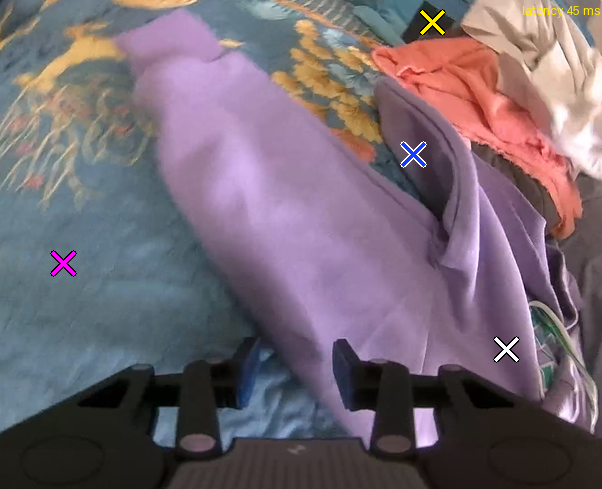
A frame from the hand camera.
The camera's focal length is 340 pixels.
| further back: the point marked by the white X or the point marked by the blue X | The point marked by the blue X |
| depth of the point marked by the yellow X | 391 mm |
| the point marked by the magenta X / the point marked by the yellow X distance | 526 mm |
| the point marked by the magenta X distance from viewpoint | 134 mm |
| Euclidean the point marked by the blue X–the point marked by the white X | 167 mm |
